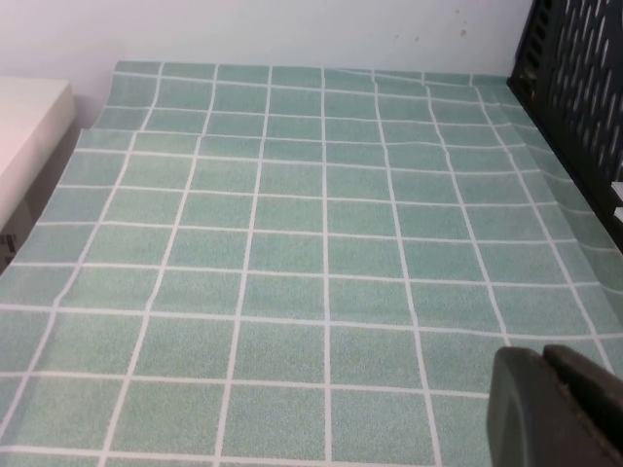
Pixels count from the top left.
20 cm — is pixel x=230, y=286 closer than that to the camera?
no
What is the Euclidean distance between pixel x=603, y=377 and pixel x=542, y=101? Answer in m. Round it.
roughly 0.47 m
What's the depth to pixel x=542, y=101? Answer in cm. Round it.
The camera is 52 cm from pixel x=542, y=101.
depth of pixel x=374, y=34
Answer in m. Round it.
About 0.56 m.
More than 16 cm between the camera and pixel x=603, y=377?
no
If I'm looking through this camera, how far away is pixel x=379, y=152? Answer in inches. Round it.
It's about 19 in away.
